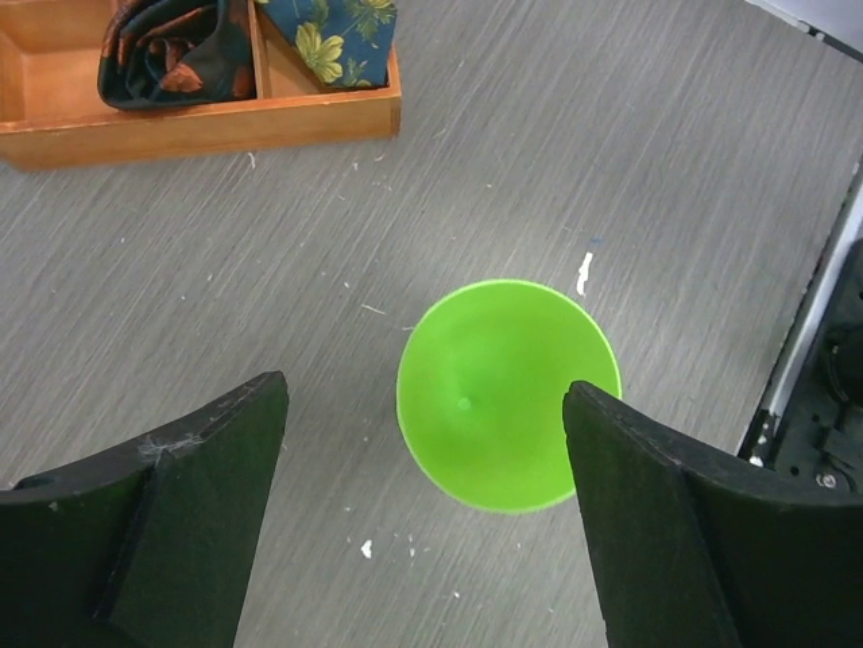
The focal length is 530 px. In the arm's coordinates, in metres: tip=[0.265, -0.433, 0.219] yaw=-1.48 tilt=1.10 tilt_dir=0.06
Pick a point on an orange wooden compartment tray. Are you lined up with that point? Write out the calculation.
Orange wooden compartment tray: at (58, 124)
Spot straight below the gripper: (415, 401)
Offset right in the image ≈ -0.213 m
Offset up in the image ≈ 0.169 m
Image right, in the arm's axes = (cos(yaw), sin(yaw)) = (cos(-1.48), sin(-1.48)) = (0.091, -0.996)
Image up, in the arm's axes = (-sin(yaw), cos(yaw)) = (0.996, 0.091)
Move = offset right × image right + offset up × image up = -0.213 × (0.091, -0.996) + 0.169 × (0.996, 0.091) = (0.149, 0.228) m
New position = tip + move = (0.265, -0.433) + (0.149, 0.228) = (0.414, -0.205) m
Length of the move = √(0.149² + 0.228²) = 0.272 m
Lined up (within 0.02 m)? 0.272 ≥ 0.02, so no
